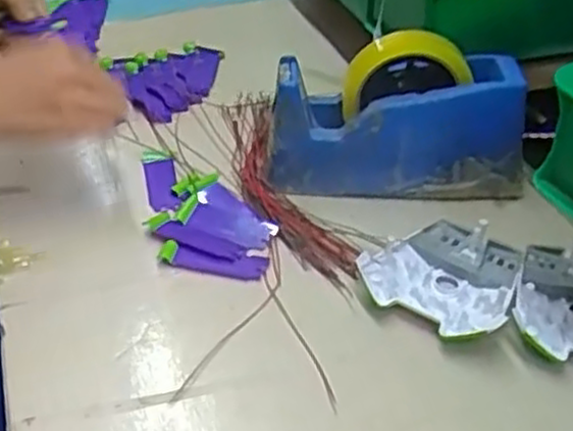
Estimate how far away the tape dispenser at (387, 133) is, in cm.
61.7
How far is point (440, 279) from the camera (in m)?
0.515
